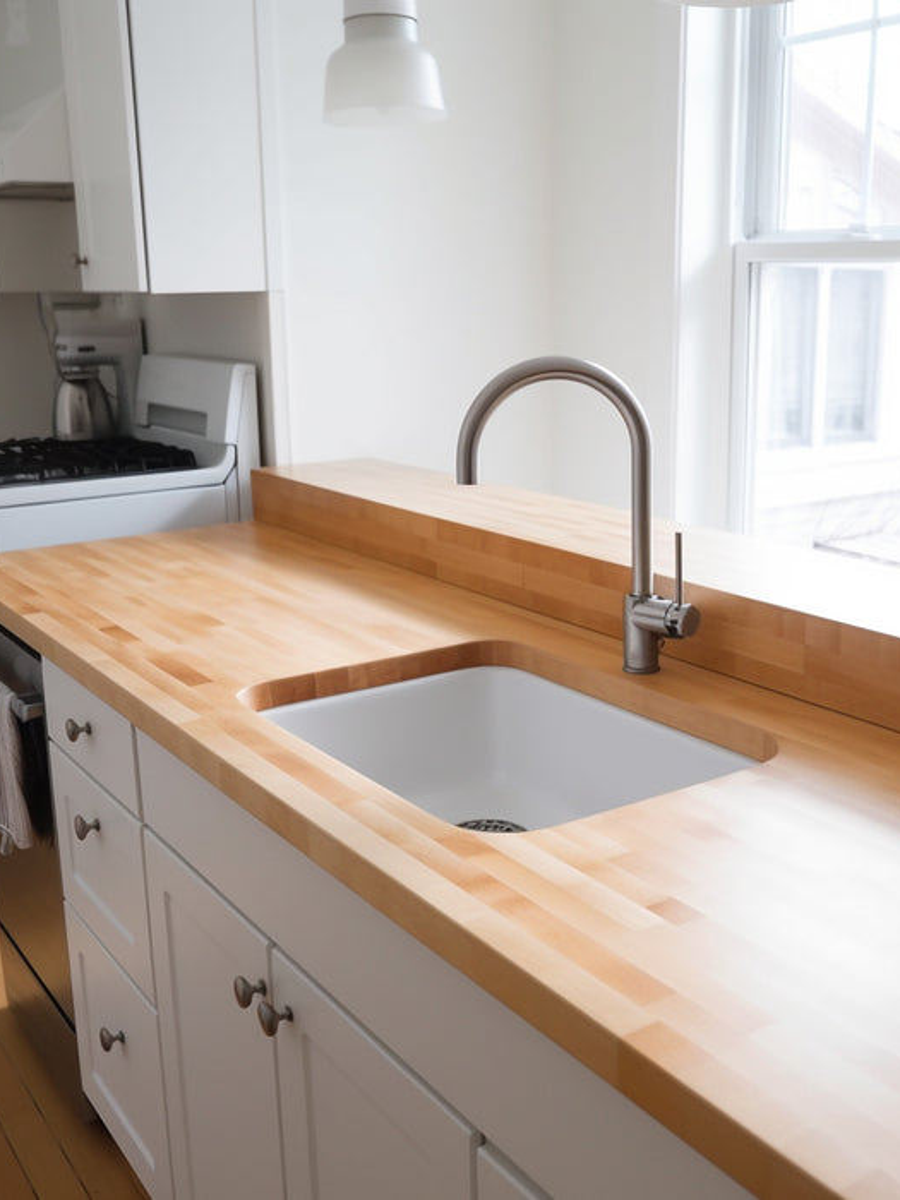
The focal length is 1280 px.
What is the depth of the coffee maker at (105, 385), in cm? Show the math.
Opposite edges: (99, 320), (99, 437)
Physical size ≈ 31.9 cm
Size in pixels = 437 - 320 = 117 px
Depth = focal length * physical size / size in pixels = 1280 * 31.9 / 117 = 349.0 cm
